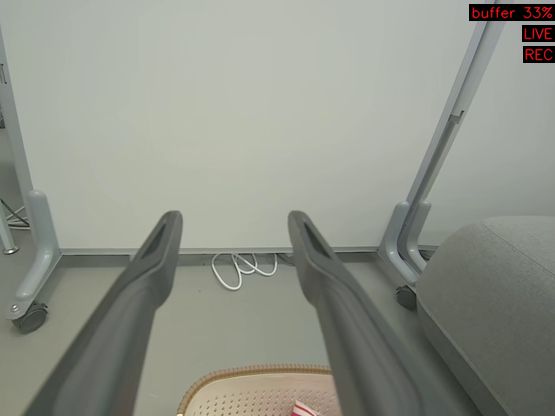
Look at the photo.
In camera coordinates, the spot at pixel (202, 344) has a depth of 0.61 m.
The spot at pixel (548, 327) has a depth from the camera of 0.44 m.
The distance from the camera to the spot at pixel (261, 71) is 0.58 m.
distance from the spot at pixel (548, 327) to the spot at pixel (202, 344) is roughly 0.60 m
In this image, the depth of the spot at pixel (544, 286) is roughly 0.46 m.
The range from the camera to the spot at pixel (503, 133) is 0.83 m.
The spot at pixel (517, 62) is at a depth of 0.72 m.
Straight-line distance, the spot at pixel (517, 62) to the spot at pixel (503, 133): 0.19 m.
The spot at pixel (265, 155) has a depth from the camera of 0.68 m.
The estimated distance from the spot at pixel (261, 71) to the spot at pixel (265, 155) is 0.19 m.
